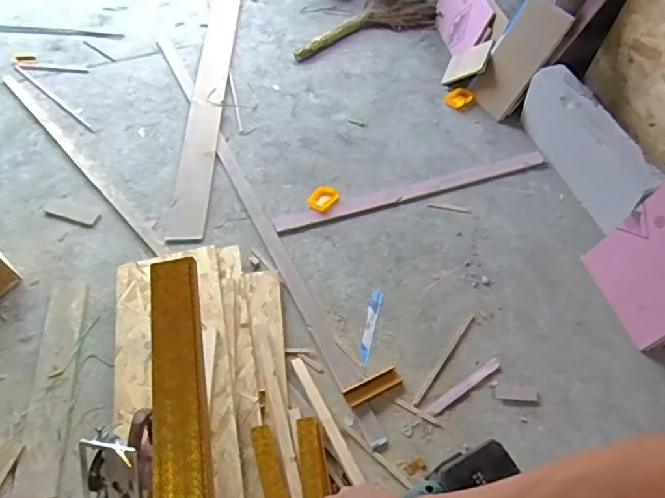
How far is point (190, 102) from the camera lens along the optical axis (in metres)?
2.170

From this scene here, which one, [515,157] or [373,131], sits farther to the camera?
[373,131]

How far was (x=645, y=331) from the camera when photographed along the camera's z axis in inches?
55.81

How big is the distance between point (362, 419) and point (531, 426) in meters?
0.436

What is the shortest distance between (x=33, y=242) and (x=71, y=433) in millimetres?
725

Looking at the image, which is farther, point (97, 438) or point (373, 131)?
point (373, 131)

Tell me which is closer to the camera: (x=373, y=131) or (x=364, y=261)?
(x=364, y=261)

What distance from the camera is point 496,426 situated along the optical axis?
4.363 feet

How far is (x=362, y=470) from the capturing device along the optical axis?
1270mm

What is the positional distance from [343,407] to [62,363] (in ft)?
2.698

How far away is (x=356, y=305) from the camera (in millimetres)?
1560

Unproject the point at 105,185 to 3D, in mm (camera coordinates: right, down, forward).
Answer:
(-830, -232, 1883)

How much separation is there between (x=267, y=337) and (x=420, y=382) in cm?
44.3

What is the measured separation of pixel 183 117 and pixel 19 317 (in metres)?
0.987

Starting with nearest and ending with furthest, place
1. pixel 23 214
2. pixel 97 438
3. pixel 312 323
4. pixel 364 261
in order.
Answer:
pixel 97 438 < pixel 312 323 < pixel 364 261 < pixel 23 214

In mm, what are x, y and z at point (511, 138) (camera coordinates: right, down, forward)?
(658, -409, 1895)

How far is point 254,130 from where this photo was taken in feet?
6.721

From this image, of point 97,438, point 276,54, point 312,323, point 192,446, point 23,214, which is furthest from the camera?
point 276,54

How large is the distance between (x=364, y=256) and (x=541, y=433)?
70.7 cm

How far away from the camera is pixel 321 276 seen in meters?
1.607

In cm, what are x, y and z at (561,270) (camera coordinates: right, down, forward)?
(71.0, 6.8, 159.3)

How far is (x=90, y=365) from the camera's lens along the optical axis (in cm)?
147.5

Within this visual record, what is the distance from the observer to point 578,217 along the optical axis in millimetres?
1710
